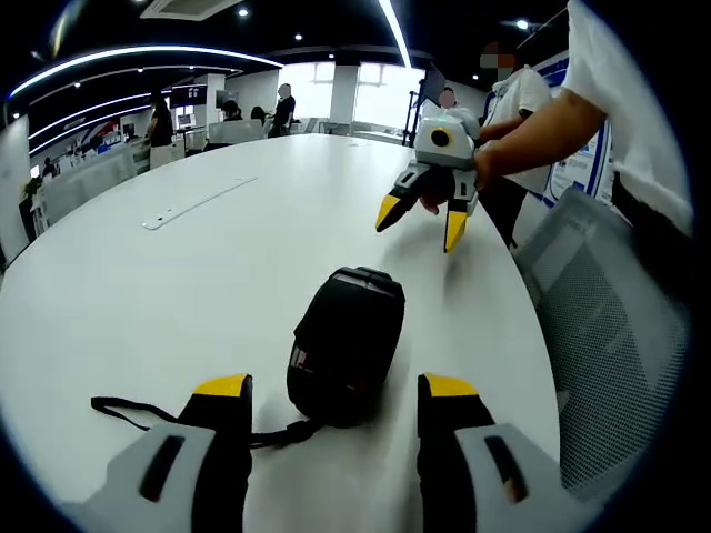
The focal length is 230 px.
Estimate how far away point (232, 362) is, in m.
0.151
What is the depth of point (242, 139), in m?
1.594
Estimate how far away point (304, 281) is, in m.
0.235
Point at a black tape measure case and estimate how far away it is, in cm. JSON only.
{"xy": [347, 333], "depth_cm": 8.9}
